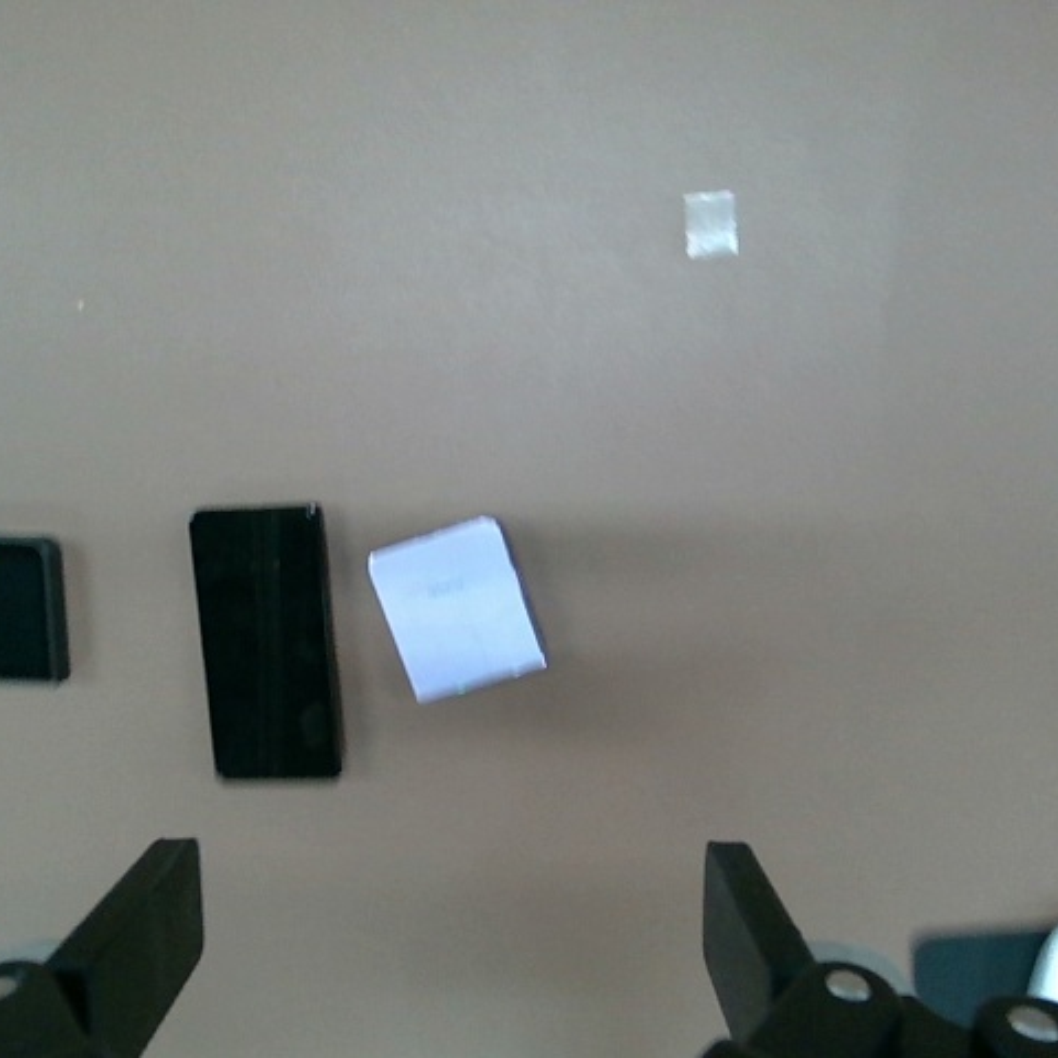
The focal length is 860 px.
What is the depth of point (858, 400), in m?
0.440
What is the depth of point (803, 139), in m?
0.415
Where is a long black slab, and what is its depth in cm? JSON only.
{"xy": [265, 640], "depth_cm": 46.5}
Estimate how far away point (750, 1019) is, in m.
0.118
